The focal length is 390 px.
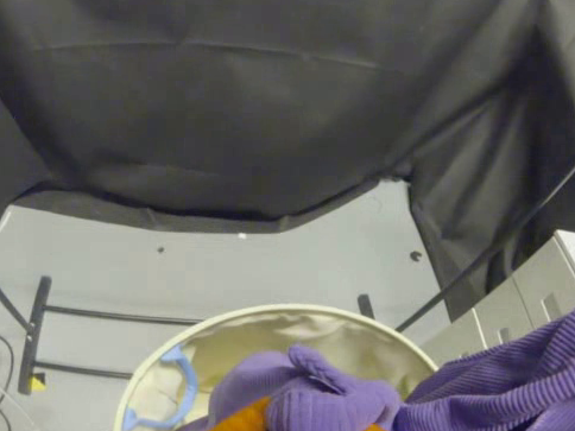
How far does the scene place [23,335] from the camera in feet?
2.433

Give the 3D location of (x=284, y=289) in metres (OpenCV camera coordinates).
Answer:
(-0.008, 0.247, 1.100)

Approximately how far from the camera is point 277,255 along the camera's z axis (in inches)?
46.22

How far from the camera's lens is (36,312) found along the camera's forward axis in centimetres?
79.5

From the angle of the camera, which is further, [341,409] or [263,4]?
[263,4]

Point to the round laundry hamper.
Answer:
[185,347]

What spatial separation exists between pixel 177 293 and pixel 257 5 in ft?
2.725

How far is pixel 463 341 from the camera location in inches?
30.62

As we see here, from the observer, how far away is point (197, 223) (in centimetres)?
113.9

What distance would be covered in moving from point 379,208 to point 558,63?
928mm

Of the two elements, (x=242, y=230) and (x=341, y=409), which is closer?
(x=341, y=409)

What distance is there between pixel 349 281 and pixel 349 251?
13.9 centimetres

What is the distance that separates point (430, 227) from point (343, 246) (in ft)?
1.389

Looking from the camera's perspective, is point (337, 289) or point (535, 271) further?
point (337, 289)

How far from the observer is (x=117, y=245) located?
1022 mm

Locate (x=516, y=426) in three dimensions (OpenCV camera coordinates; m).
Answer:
(0.089, 0.093, 0.105)

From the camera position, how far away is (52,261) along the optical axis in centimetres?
91.5

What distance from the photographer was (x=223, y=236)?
115.7 centimetres
